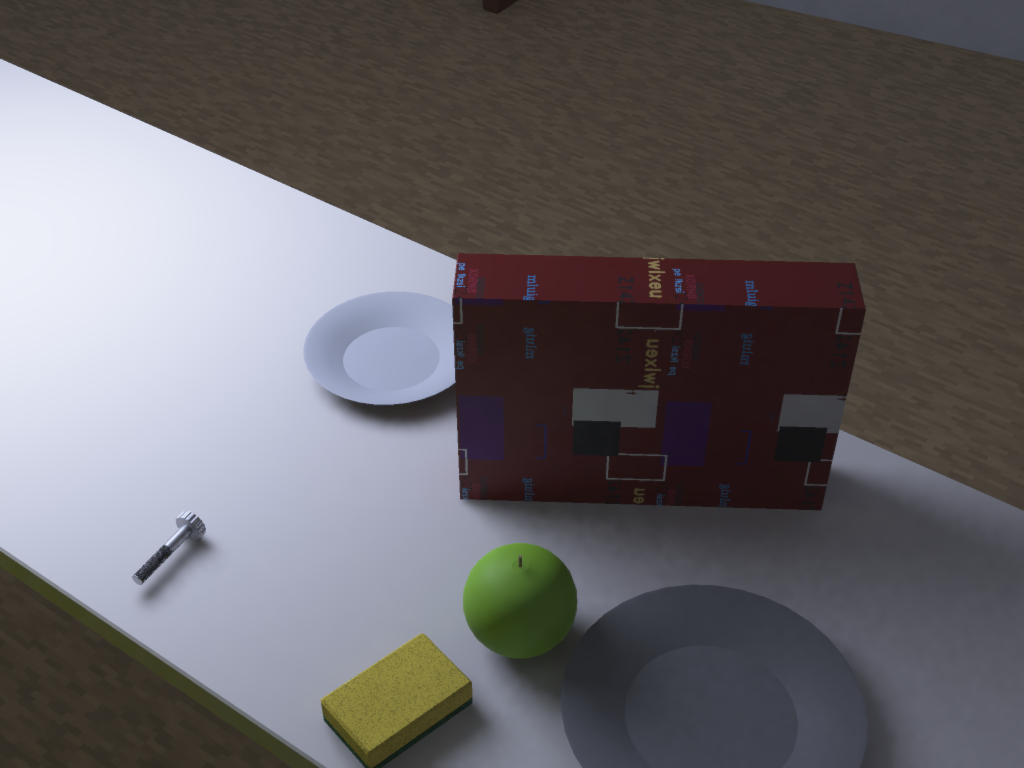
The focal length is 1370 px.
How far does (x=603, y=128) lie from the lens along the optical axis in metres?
2.985

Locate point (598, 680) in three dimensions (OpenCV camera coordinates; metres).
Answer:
(0.061, 0.208, 0.959)

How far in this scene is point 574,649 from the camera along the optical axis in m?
0.970

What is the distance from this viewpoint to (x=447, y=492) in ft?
3.636

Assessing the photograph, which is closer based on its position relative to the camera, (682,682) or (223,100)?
(682,682)

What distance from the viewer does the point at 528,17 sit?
336.2cm

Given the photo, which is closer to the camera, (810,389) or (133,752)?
(810,389)

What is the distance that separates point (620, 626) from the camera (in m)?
0.990

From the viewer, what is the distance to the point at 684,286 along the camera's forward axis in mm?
972

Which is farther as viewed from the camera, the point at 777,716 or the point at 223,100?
the point at 223,100

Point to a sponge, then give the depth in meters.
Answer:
(397, 702), 0.930 meters

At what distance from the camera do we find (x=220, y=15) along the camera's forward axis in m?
3.372

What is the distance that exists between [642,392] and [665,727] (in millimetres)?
242

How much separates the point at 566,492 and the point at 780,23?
2520mm

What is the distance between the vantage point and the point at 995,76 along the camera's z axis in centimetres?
314.7

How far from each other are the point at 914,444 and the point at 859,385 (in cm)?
15.8

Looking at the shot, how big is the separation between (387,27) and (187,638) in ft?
8.375

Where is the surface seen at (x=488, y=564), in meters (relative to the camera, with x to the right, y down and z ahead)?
(-0.017, 0.127, 0.961)

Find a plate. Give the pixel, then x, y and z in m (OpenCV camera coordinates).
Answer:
(383,348), at (-0.116, -0.032, 1.234)
